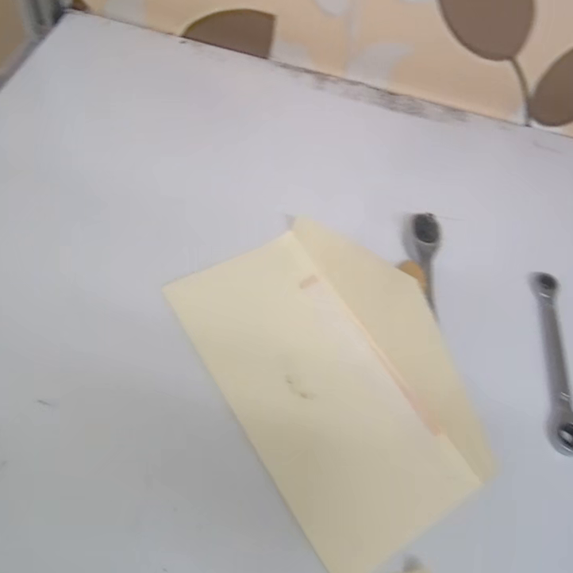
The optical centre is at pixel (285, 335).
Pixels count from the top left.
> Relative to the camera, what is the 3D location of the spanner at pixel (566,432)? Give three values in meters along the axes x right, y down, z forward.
(0.184, 0.057, 0.349)
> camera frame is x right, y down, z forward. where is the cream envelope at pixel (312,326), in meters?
(0.018, -0.009, 0.374)
